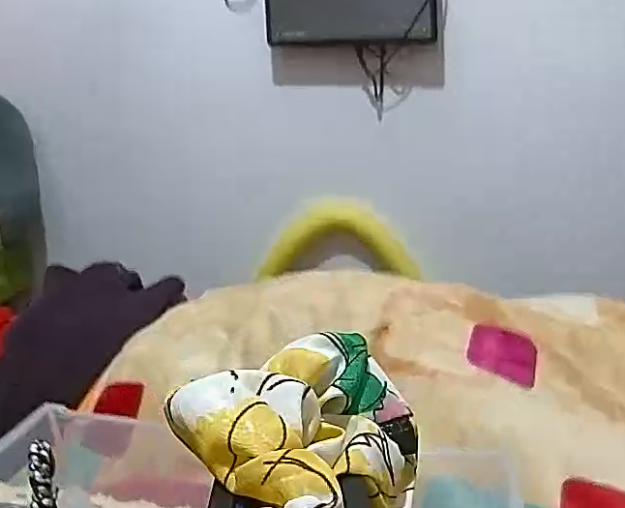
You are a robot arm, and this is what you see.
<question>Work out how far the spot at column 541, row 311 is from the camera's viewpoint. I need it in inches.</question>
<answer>approx. 29.2 inches</answer>
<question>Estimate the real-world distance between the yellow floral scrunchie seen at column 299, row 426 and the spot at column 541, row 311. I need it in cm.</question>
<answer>approx. 70.1 centimetres</answer>
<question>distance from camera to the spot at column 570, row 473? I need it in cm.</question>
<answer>approx. 49.5 centimetres</answer>
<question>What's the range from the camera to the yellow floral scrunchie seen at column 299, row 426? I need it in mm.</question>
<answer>approx. 111 millimetres</answer>
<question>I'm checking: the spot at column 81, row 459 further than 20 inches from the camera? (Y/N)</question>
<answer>N</answer>
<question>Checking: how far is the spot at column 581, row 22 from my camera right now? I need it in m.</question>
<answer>approx. 1.244 metres</answer>
